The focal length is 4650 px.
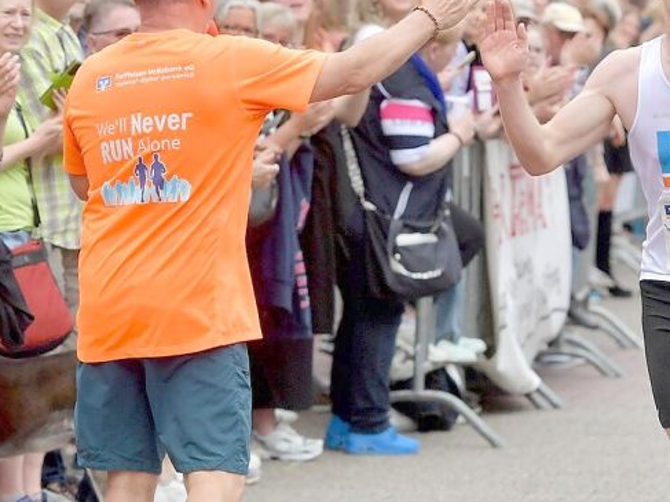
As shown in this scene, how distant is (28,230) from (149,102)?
4936 mm

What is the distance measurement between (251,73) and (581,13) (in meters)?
16.4

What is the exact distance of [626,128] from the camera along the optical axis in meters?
12.6

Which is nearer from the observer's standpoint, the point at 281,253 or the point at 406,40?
the point at 406,40

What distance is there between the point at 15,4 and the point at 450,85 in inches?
178

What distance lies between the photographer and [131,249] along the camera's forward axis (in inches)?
433

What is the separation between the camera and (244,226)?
11.2 meters

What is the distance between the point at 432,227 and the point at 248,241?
154 cm

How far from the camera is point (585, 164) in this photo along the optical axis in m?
24.9

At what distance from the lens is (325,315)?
19017 millimetres

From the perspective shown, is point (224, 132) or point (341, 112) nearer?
point (224, 132)

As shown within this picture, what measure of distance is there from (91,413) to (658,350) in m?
1.90

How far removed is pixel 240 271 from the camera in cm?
1116

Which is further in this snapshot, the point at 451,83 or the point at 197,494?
the point at 451,83

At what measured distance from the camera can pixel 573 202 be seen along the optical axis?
2391 cm

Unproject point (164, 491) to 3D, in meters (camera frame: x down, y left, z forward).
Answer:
(0.86, 0.61, 16.68)

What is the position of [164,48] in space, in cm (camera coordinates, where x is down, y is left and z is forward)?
(-47, 40, 1090)

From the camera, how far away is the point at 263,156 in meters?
17.0

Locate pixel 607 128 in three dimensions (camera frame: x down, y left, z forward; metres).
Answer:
(-0.33, -0.74, 12.65)

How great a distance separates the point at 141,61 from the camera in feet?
35.8

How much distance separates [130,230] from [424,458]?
27.3 ft
